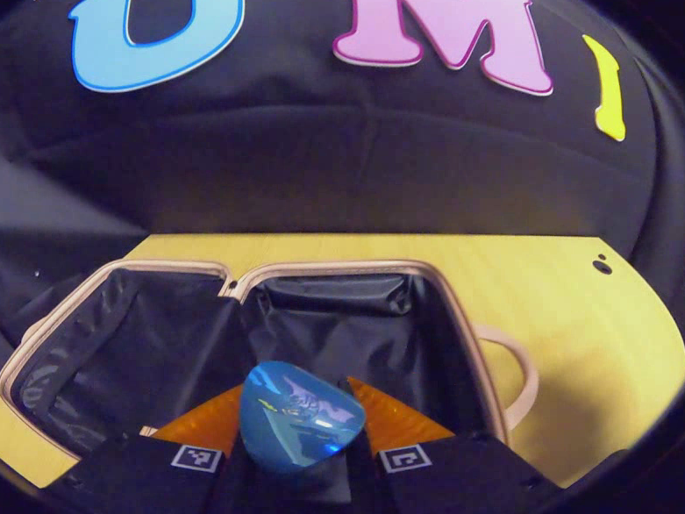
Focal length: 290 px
Which object lies further away from the lens, point (172, 248) or point (437, 306)? Answer in a sentence. Between point (172, 248) and point (437, 306), the object deeper in the scene is point (172, 248).
Is distance camera to point (353, 81) smaller than 140 mm? no
More than 200 mm between the camera and point (310, 276)? yes
Point (199, 311) — depth? Answer in a sentence. Seen from the camera, point (199, 311) lies at a depth of 260 mm.
Point (353, 81) to point (172, 248), how far? Answer in a sentence. The distance separating point (353, 81) and point (172, 248) is roughly 463 mm.
How far off is point (435, 201) from whoever took this picture? Answer in a sentence. The depth of point (435, 201) is 454 mm.
What depth does the camera see point (391, 200) at? Answer in a sentence. The camera depth at point (391, 200) is 450 mm.
